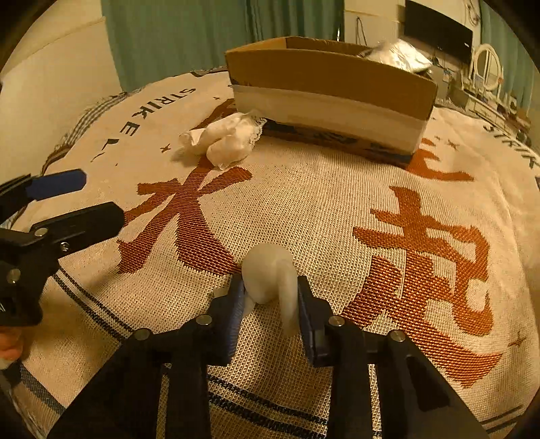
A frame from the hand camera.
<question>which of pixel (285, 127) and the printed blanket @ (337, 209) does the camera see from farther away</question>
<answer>Pixel (285, 127), I'd say.</answer>
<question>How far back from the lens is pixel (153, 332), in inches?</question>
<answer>Roughly 4.2 in from the viewpoint.</answer>
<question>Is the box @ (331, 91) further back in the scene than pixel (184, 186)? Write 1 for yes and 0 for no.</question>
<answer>0</answer>
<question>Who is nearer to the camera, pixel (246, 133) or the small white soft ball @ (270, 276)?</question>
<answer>The small white soft ball @ (270, 276) is the nearer one.</answer>
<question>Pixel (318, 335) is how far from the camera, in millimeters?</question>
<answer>73 mm or so.</answer>
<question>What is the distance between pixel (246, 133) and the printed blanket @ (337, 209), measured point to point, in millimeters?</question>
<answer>I get 109 mm.</answer>
